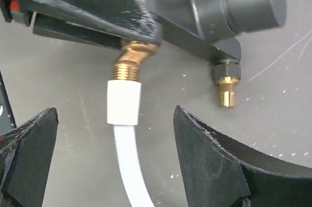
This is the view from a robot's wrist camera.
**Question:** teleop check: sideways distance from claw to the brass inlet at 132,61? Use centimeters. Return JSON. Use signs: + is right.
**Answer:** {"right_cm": 1.1}

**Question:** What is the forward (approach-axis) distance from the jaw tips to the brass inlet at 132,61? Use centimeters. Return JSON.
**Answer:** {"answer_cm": 3.8}

